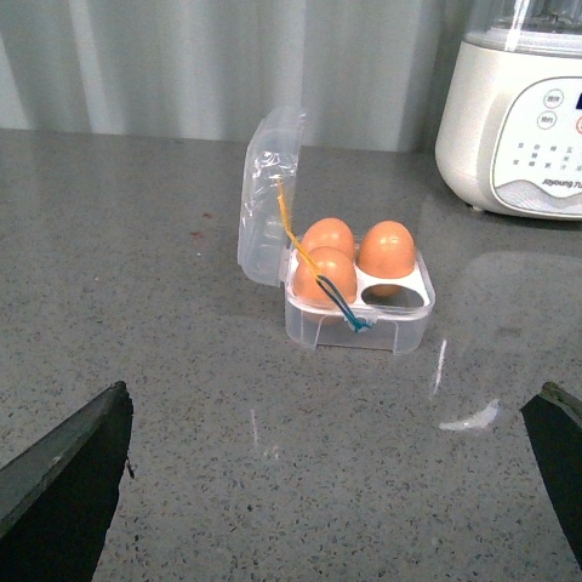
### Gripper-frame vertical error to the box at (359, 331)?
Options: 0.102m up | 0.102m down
0.102m down

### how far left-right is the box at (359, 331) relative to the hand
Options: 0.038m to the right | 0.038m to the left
0.038m to the right

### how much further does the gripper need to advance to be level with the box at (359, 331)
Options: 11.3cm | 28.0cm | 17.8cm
17.8cm

